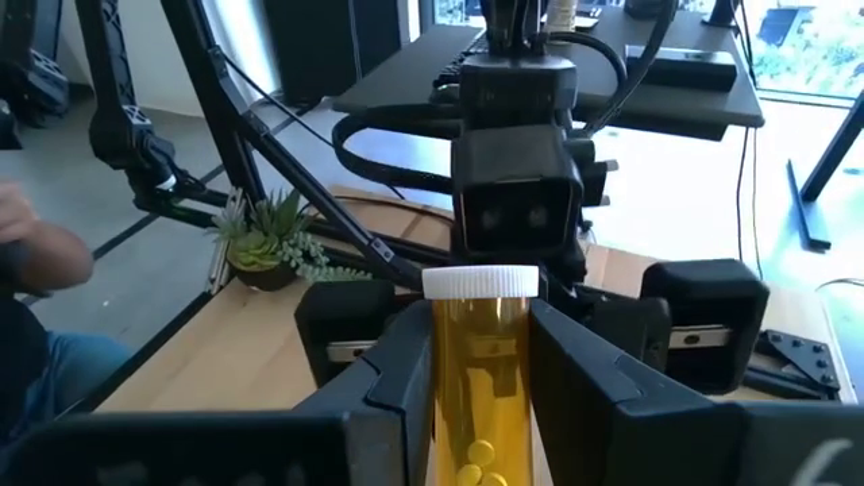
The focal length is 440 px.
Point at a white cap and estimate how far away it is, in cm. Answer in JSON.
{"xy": [483, 281], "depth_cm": 9.7}
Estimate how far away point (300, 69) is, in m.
2.986
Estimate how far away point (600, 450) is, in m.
0.063
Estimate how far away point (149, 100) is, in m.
3.024
